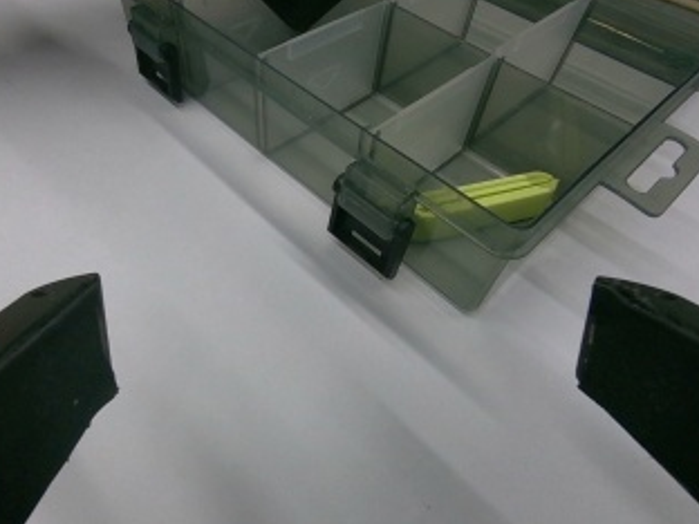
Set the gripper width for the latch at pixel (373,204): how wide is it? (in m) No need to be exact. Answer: 0.03 m
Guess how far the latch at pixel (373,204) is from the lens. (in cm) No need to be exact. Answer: 14 cm
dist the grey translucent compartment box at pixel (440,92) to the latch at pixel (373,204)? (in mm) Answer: 45 mm
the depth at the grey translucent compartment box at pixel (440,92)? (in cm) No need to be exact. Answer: 15 cm
